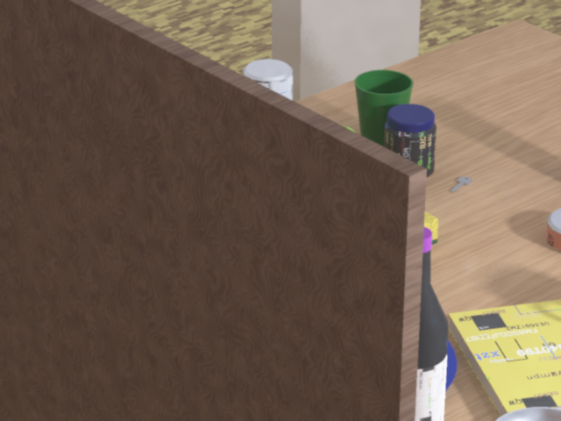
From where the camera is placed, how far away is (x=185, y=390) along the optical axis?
199.4 centimetres

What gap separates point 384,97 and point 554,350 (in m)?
0.60

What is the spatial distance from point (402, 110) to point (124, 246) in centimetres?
92.0

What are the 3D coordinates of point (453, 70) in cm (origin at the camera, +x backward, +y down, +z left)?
(-317.9, -22.8, -28.2)

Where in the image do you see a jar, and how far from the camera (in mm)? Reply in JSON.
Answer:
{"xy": [412, 134], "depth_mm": 2802}

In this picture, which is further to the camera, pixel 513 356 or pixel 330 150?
pixel 513 356

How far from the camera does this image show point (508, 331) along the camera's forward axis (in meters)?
2.45

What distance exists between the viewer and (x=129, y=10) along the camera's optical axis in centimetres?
509.1

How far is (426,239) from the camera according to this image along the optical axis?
2091mm

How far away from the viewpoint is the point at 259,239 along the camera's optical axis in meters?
1.81

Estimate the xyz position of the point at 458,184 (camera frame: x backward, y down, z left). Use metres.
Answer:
(-2.830, -0.037, -0.257)

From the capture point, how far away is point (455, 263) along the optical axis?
2.64 m

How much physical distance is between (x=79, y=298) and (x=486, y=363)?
55.2 cm

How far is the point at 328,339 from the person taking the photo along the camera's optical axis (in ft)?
5.81

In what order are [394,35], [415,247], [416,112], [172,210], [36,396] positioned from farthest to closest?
1. [394,35]
2. [416,112]
3. [36,396]
4. [172,210]
5. [415,247]

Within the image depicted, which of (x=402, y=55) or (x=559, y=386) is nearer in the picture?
(x=559, y=386)

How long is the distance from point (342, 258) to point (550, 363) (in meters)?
0.74

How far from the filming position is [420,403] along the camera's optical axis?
2163 millimetres
